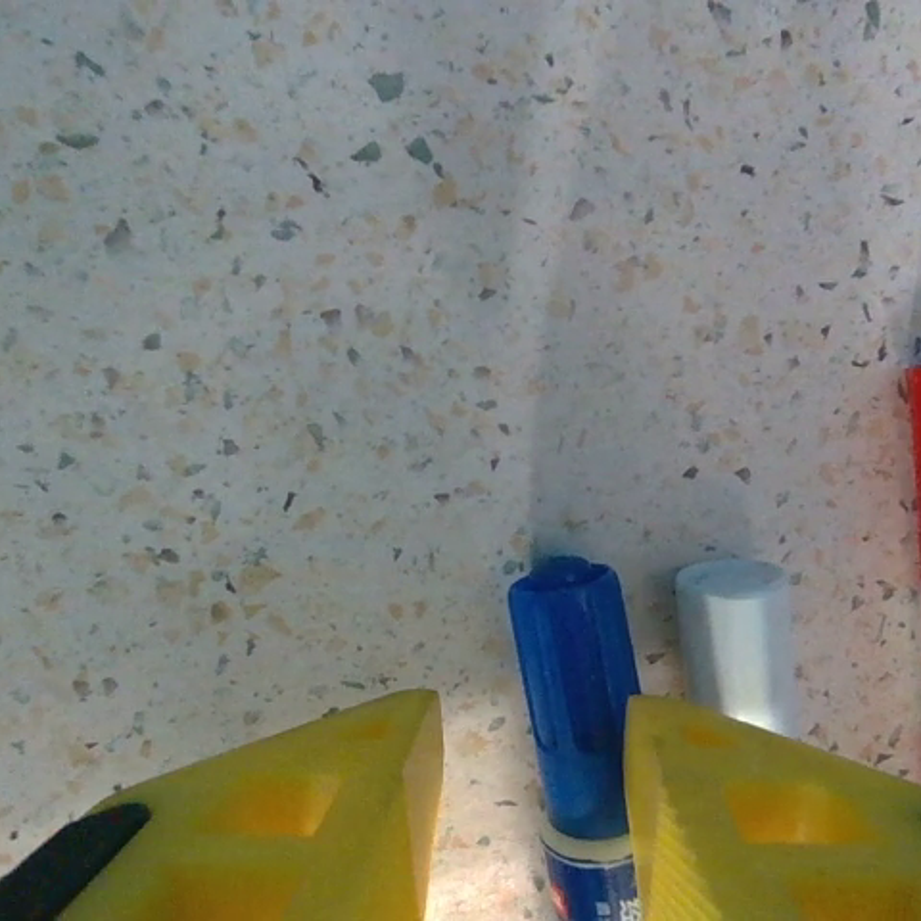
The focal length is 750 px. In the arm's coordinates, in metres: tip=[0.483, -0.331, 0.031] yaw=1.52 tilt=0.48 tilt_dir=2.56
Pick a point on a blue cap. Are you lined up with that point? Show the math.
Blue cap: pixel (566, 609)
Going straight down, the gripper lands at: (532, 733)
Gap right in the picture ≈ 0.004 m
Gap up in the picture ≈ 0.016 m
Picture right, in the arm's axes = (cos(yaw), sin(yaw)) = (cos(1.52), sin(1.52)) = (0.051, 0.999)
Picture up, in the arm's axes = (-sin(yaw), cos(yaw)) = (-0.999, 0.051)
Move = gap right × picture right + gap up × picture up = 0.004 × (0.051, 0.999) + 0.016 × (-0.999, 0.051) = (-0.016, 0.005) m
Target = tip + move = (0.483, -0.331) + (-0.016, 0.005) = (0.467, -0.326) m
Distance to move = √((-0.016)² + 0.005²) = 0.017 m
Lined up (within 0.02 m)? 0.017 < 0.02, so yes
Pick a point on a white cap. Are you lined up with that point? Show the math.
White cap: pixel (733, 603)
Going straight down, the gripper lands at: (532, 733)
Gap right in the picture ≈ 0.027 m
Gap up in the picture ≈ 0.015 m
Picture right, in the arm's axes = (cos(yaw), sin(yaw)) = (cos(1.52), sin(1.52)) = (0.051, 0.999)
Picture up, in the arm's axes = (-sin(yaw), cos(yaw)) = (-0.999, 0.051)
Move = gap right × picture right + gap up × picture up = 0.027 × (0.051, 0.999) + 0.015 × (-0.999, 0.051) = (-0.014, 0.028) m
Target = tip + move = (0.483, -0.331) + (-0.014, 0.028) = (0.469, -0.303) m
Distance to move = √((-0.014)² + 0.028²) = 0.031 m
Lined up (within 0.02 m)? 0.031 ≥ 0.02, so no
